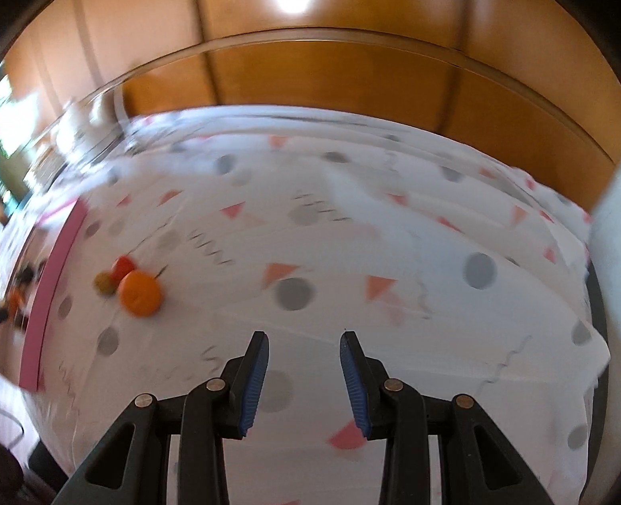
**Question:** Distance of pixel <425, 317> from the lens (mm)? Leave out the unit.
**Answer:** 179

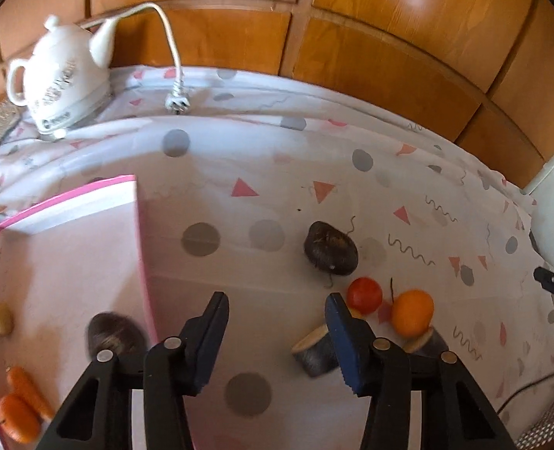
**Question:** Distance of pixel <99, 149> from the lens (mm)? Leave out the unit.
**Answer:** 198

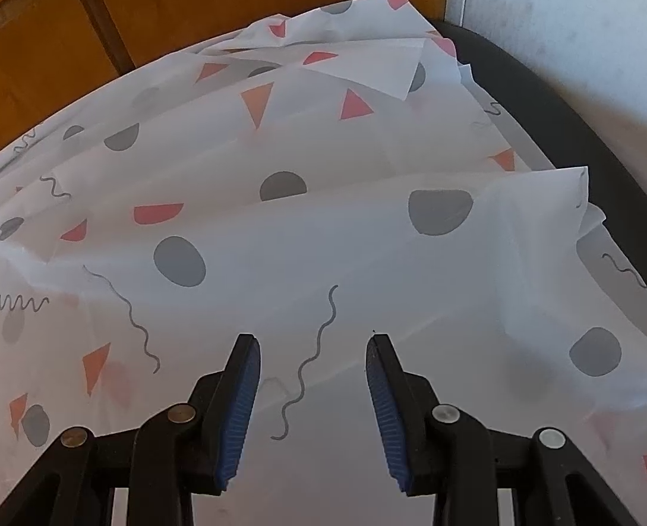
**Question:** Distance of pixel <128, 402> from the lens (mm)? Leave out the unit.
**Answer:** 179

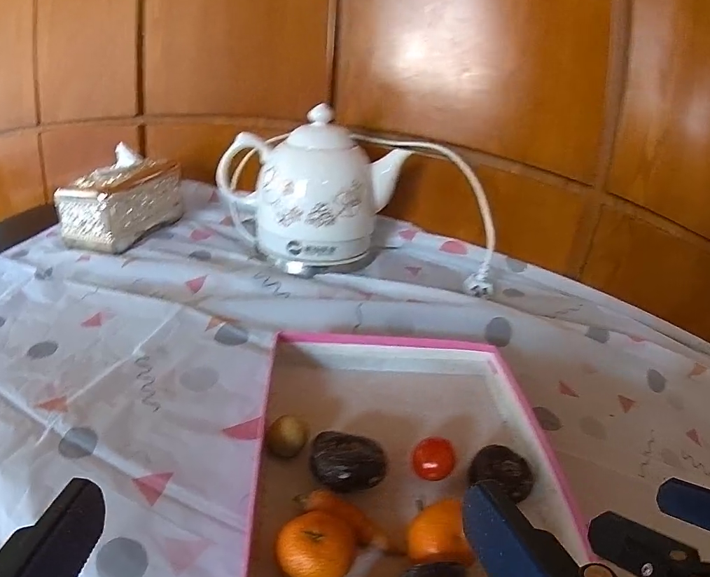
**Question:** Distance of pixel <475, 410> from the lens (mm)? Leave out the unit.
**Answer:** 320

